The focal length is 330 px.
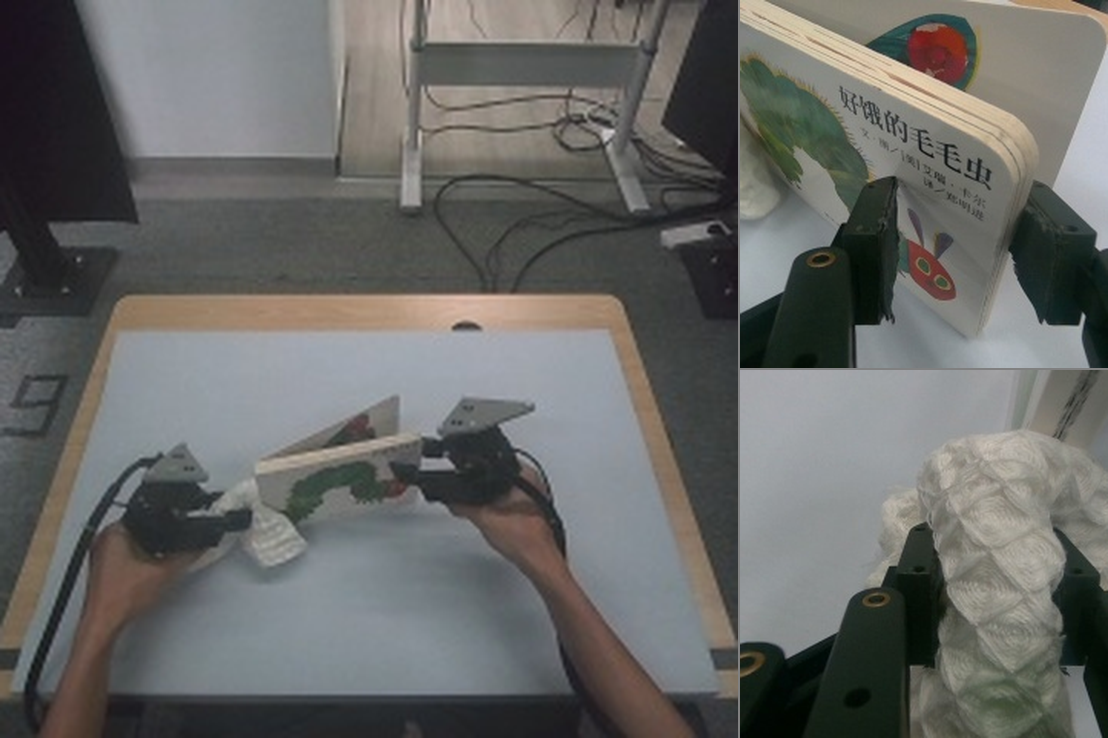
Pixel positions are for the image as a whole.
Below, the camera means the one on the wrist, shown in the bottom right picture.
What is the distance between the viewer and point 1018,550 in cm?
7.3

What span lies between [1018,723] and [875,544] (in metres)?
0.103

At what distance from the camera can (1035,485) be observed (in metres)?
0.081

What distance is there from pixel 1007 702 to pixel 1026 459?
0.058 meters

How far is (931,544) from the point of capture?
0.092 metres

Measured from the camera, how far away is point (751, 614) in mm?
139

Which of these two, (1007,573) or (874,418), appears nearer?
(1007,573)

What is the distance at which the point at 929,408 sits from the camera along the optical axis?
0.641 feet

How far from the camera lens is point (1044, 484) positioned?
8.3 cm

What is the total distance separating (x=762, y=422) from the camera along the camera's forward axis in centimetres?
18.6

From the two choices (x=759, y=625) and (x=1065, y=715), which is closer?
(x=1065, y=715)

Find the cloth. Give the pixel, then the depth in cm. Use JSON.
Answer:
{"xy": [1005, 561], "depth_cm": 7.2}

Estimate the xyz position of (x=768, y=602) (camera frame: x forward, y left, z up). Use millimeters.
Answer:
(141, 62, -19)

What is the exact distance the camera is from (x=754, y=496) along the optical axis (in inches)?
6.45

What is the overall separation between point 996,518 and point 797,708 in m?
0.056

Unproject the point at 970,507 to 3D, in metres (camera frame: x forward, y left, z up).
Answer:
(0.079, -0.011, 0.011)

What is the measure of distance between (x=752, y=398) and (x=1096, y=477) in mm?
187

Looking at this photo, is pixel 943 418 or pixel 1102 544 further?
pixel 943 418
